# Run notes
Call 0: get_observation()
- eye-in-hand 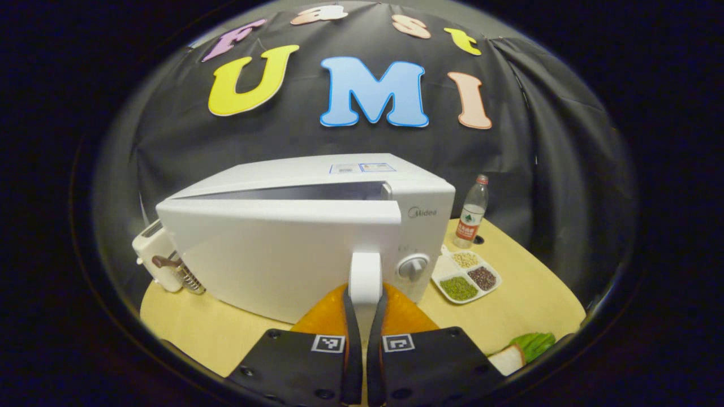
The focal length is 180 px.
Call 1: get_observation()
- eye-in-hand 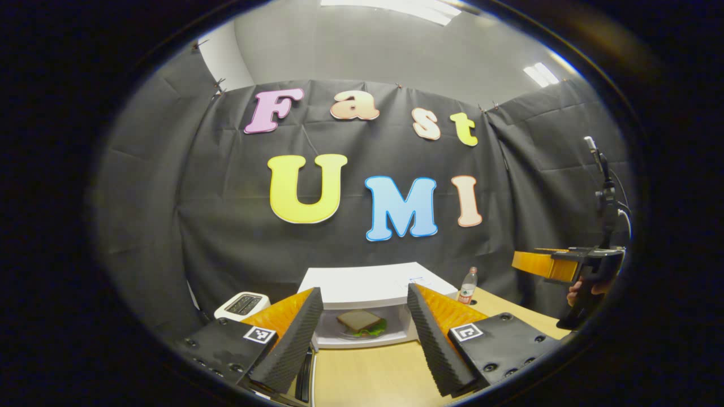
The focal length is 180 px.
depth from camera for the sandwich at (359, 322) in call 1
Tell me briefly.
Its depth is about 50.8cm.

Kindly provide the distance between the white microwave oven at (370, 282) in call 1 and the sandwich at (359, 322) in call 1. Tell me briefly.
About 20.3cm apart.

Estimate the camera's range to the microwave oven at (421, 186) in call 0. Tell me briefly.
About 18.0cm.

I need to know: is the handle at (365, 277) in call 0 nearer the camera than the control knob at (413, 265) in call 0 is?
yes

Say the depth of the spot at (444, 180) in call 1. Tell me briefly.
88.0cm, roughly.

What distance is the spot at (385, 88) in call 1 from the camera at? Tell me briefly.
Roughly 88.6cm from the viewpoint.

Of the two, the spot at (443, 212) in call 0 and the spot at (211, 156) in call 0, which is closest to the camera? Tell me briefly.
The spot at (443, 212) in call 0 is nearer the lens.

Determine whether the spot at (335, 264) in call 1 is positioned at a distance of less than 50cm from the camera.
no

